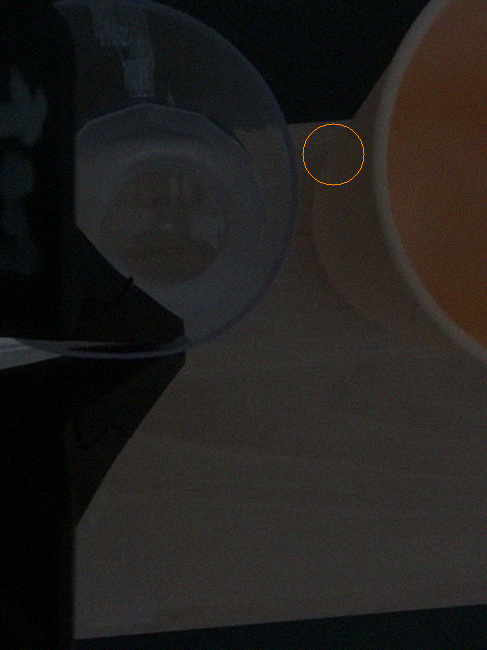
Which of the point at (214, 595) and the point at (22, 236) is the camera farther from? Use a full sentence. Of the point at (214, 595) and the point at (22, 236), the more remote from the camera is the point at (214, 595).
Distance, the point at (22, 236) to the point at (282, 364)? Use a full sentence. Measured point to point, the point at (22, 236) and the point at (282, 364) are 0.143 m apart.
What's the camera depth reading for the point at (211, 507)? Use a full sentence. From where the picture was taken, the point at (211, 507) is about 0.179 m away.
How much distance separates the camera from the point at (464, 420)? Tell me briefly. The camera depth at the point at (464, 420) is 0.175 m.
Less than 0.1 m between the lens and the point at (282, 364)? No
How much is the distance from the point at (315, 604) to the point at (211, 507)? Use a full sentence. As the crow flies, the point at (315, 604) to the point at (211, 507) is 0.060 m.
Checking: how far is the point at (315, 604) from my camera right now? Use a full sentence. From the viewpoint of this photo, the point at (315, 604) is 0.186 m away.
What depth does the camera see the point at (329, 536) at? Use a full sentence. The distance from the camera to the point at (329, 536) is 0.181 m.
